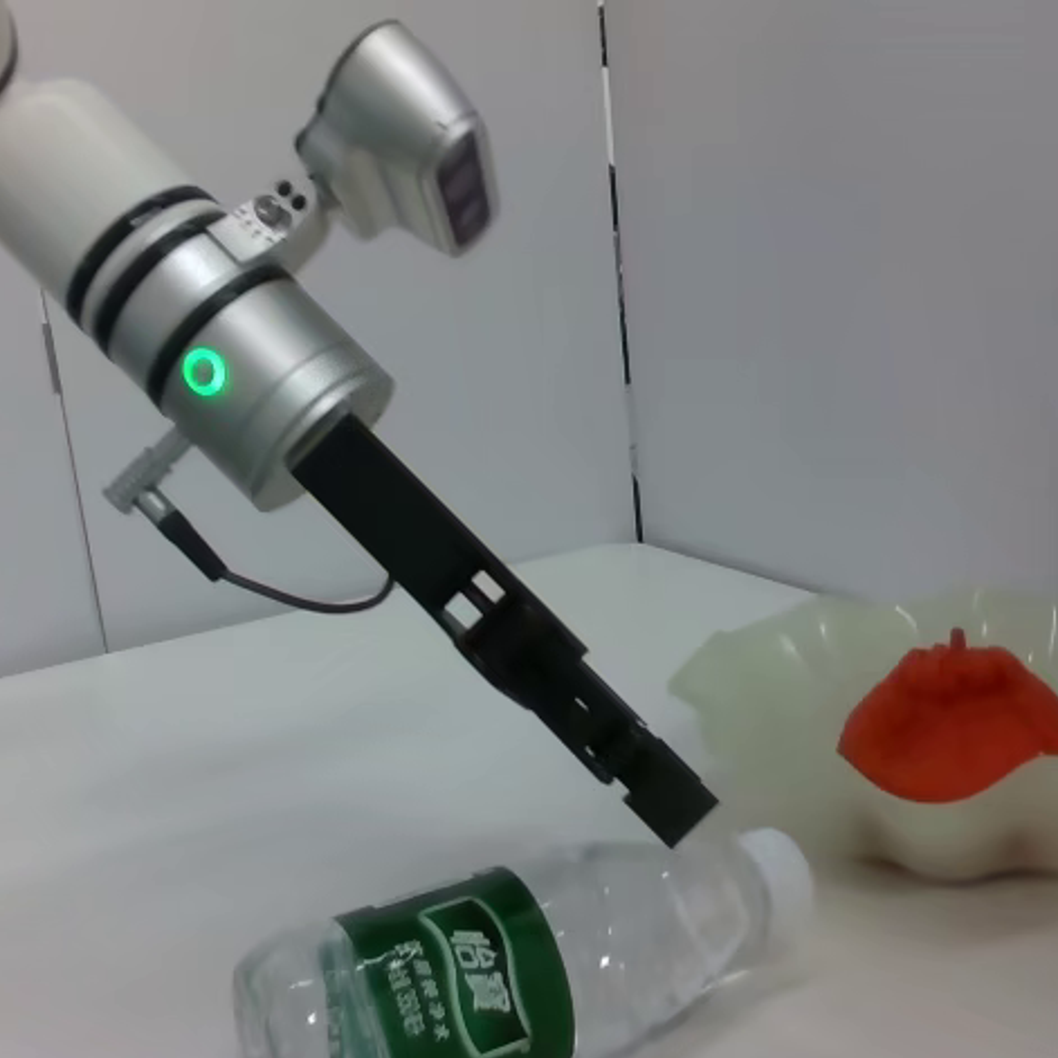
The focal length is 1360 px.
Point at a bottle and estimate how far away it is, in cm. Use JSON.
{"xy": [546, 964], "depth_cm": 37.6}
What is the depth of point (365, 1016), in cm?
36.2
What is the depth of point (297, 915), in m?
0.514
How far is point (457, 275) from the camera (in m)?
0.938
